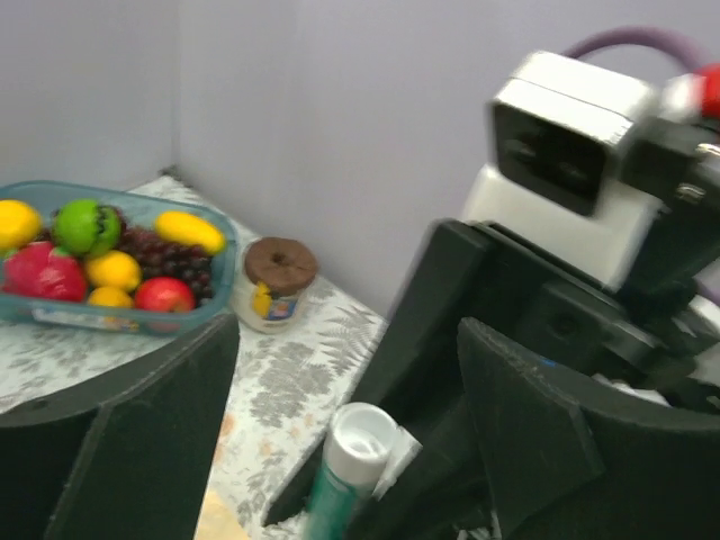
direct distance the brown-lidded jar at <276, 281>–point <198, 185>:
42.6 centimeters
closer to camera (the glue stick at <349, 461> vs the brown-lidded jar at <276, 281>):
the glue stick
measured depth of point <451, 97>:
59.2 centimeters
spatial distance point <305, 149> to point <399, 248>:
23.5 centimeters
